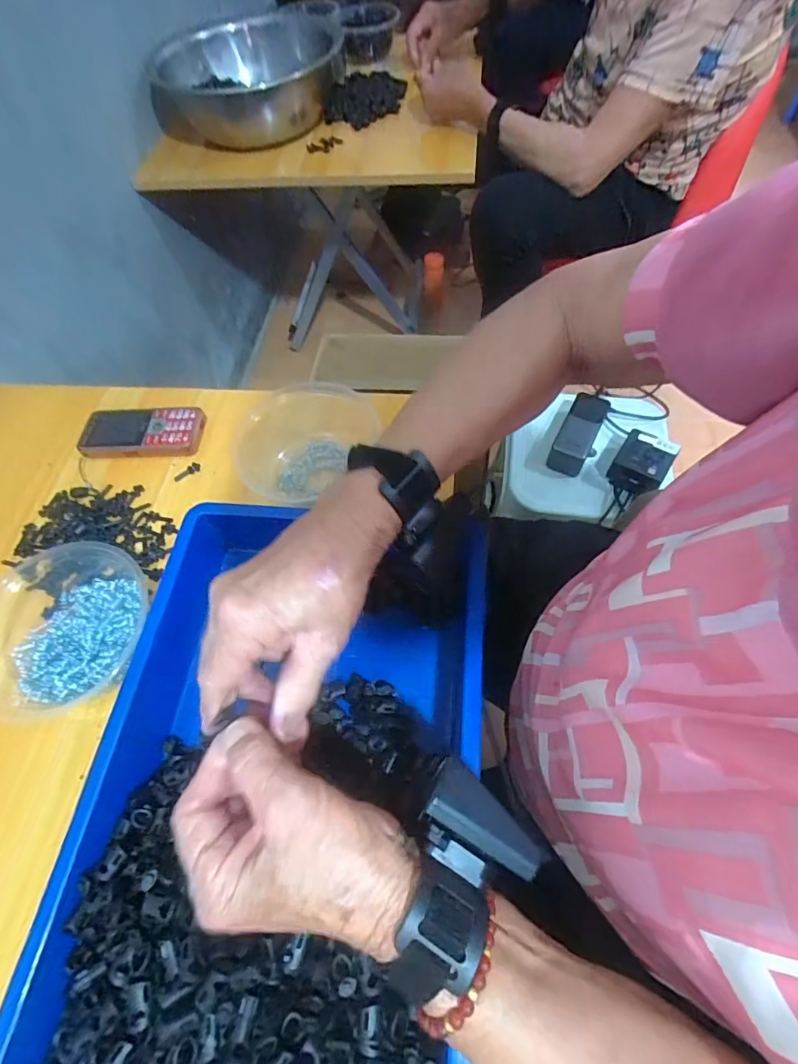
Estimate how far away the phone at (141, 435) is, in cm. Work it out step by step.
Opposite edges: (81, 433), (203, 432)
Physical size across the view ≈ 13.2 cm
Size in the image = √((203 - 81)² + (433 - 432)²) = 122 px
Focal length ≈ 460 px
Depth = focal length × physical size / size in the image = 460 × 13.2 / 122 = 49.8 cm
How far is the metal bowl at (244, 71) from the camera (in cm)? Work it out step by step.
Opposite edges: (145, 73), (342, 73)
Physical size across the view ≈ 36.6 cm
Size in the image = 342 - 145 = 197 px
Depth = focal length × physical size / size in the image = 460 × 36.6 / 197 = 85.5 cm
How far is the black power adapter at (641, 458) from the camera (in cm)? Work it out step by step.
Opposite edges: (650, 439), (620, 491)
Physical size across the view ≈ 9.0 cm
Size in the image = √((650 - 620)² + (491 - 439)²) = 60 px
Depth = focal length × physical size / size in the image = 460 × 9.0 / 60 = 69.0 cm
